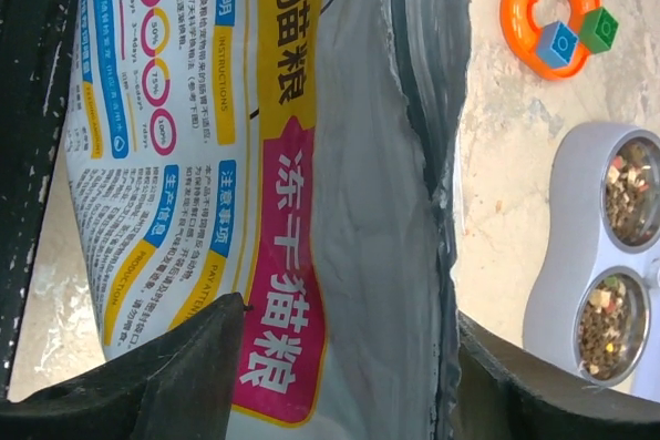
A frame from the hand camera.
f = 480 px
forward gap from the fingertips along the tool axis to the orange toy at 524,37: 40 cm
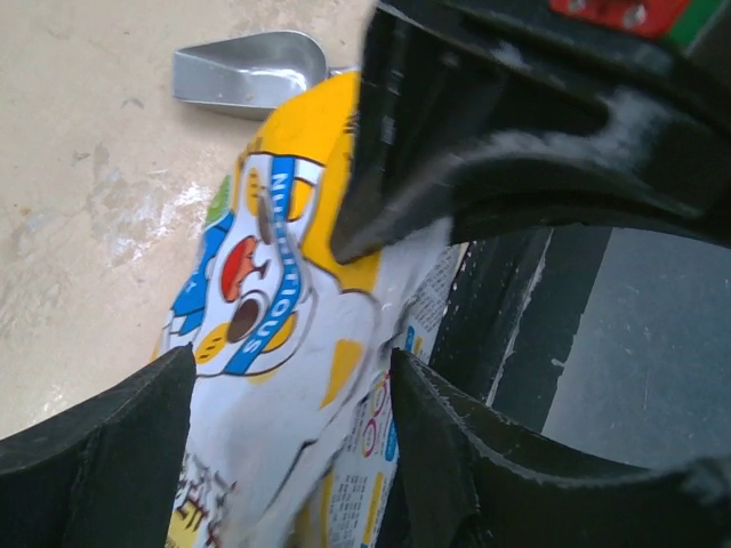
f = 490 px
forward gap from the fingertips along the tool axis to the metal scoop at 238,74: 37 cm
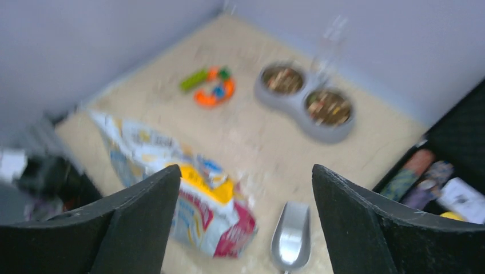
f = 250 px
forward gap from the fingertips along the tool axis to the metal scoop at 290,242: 12 cm
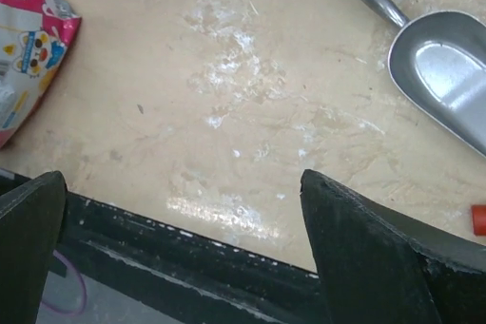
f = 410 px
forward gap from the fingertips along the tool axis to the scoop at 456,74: 20 cm
